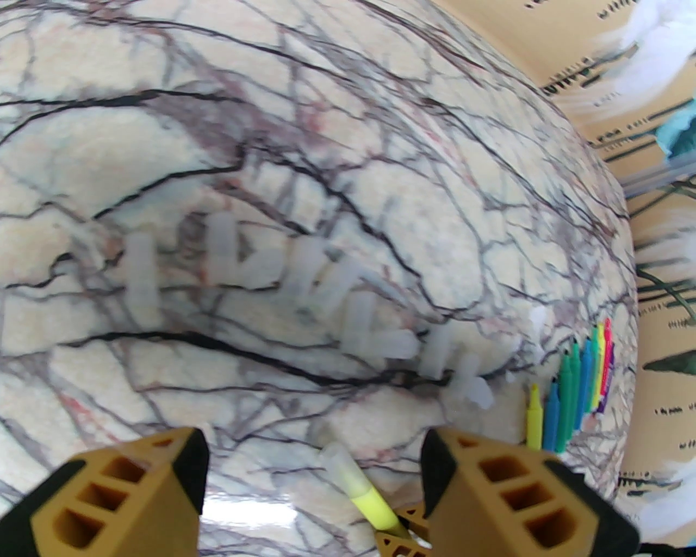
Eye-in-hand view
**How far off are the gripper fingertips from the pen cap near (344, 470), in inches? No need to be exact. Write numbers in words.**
five inches

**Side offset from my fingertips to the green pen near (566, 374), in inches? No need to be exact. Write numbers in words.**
right by eleven inches

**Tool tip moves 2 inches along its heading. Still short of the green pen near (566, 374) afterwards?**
yes

